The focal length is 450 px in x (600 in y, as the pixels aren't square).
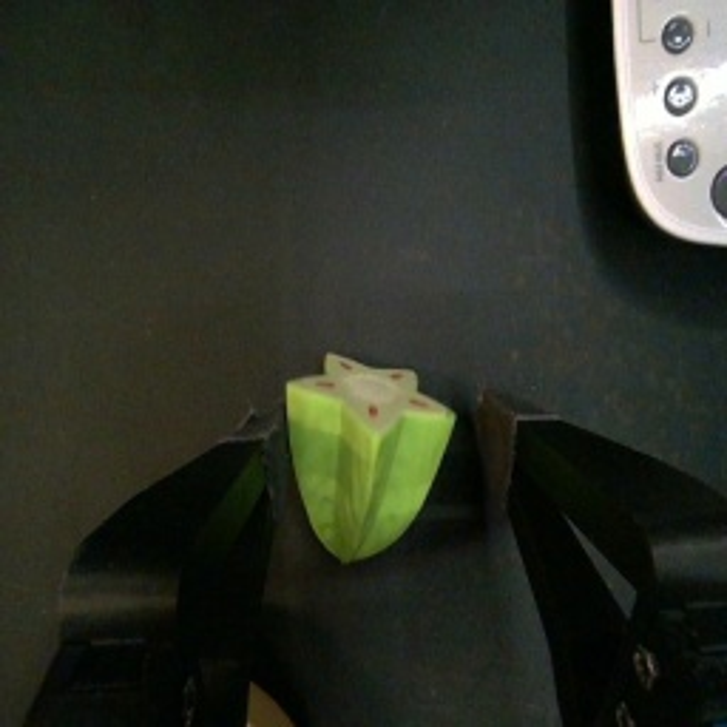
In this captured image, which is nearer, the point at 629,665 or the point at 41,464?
the point at 629,665

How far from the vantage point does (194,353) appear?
160mm

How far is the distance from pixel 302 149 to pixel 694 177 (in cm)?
13.2

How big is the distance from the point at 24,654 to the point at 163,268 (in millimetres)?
109

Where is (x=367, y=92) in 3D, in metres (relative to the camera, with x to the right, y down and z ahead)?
(0.001, -0.077, 0.170)

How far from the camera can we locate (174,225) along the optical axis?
0.164m

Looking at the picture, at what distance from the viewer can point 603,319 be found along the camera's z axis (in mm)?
164

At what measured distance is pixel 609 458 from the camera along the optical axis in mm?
94

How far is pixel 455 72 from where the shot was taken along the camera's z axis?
0.171m

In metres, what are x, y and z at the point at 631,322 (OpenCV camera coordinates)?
(0.098, -0.011, 0.164)

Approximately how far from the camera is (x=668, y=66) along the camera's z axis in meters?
0.142

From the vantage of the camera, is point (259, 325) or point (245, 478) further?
point (259, 325)

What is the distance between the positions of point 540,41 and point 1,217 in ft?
0.690

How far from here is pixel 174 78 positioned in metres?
0.169

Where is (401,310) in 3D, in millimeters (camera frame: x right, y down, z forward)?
(13, -14, 163)

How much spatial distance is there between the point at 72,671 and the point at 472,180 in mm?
158

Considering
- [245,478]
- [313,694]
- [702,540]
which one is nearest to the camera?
[702,540]

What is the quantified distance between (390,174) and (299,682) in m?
0.139

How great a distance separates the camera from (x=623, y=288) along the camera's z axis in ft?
0.540

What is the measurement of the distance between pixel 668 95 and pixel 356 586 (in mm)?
159

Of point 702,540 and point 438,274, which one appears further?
point 438,274

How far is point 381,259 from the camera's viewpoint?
0.539ft

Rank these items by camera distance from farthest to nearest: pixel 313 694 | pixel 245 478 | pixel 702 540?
pixel 313 694
pixel 245 478
pixel 702 540
